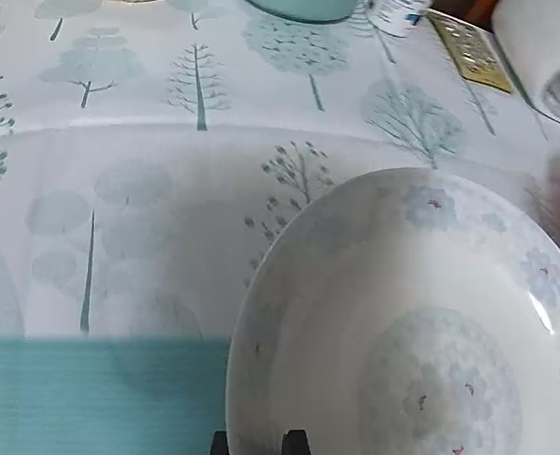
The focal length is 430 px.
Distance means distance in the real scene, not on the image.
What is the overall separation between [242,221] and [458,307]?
125 mm

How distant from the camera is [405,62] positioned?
1.191ft

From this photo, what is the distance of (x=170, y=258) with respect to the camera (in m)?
0.219

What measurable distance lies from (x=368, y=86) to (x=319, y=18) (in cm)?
8.4

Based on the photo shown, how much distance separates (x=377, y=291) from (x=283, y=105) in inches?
7.01

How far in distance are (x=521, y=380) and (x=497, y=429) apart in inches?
1.06

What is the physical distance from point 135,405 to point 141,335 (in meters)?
0.035

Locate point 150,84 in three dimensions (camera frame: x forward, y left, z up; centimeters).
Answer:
(27.7, 8.5, 10.2)

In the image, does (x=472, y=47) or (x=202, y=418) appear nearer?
(x=202, y=418)

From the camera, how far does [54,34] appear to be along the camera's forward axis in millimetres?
290

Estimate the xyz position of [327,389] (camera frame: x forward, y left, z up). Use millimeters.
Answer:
(136, -16, -54)

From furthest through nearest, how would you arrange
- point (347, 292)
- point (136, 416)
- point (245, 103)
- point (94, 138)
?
point (245, 103)
point (94, 138)
point (136, 416)
point (347, 292)

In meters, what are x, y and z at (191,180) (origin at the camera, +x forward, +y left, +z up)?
(0.245, 0.050, 0.028)

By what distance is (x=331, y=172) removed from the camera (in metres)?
0.272

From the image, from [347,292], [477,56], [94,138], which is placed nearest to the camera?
[347,292]

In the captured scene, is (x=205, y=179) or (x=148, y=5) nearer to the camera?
(x=205, y=179)

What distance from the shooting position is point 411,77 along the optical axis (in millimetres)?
352

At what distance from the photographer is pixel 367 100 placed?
1.042 feet

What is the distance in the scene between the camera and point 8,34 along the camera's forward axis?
0.931 feet

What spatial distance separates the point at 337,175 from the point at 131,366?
16.8cm

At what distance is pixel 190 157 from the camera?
252 millimetres

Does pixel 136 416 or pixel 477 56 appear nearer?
pixel 136 416

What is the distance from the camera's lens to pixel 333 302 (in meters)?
0.147
